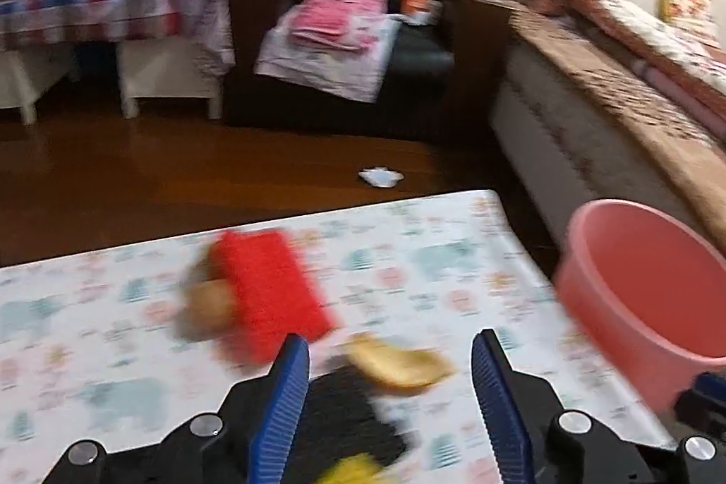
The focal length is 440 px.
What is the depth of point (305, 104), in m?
1.374
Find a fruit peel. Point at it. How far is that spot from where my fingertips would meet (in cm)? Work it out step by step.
Where the fingertips would meet: at (392, 347), depth ~ 13.1 cm
Fruit peel: at (401, 361), depth ~ 28.1 cm
Ahead = object depth - fingertip depth = 28.1 - 13.1 = 15.0 cm
Right of the fingertips ~ 0.6 cm
Down from the fingertips ~ 5.0 cm
Distance = sqrt(ahead**2 + right**2 + down**2) = sqrt(15.0**2 + 0.6**2 + 5.0**2) = 15.8 cm
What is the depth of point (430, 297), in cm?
34.2
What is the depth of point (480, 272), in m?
0.370
